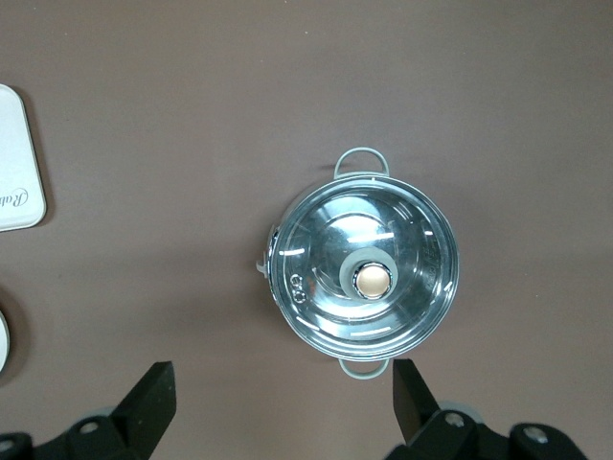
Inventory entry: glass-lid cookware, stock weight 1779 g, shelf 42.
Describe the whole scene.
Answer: A round pot with a clear glass lid and two pale loop handles sits on a plain brownish-grey surface. Two white objects are partly visible along the left edge. Black gripper fingers reach in from the bottom of the picture.
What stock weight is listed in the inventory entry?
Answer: 1779 g
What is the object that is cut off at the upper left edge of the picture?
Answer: It is a flat white object with rounded corners and dark lettering near its lower end.
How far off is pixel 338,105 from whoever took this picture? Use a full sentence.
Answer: From the lens, pixel 338,105 is about 57.4 centimetres away.
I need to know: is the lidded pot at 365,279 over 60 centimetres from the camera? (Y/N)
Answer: N
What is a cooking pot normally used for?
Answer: Cooking food, such as soups or stews.
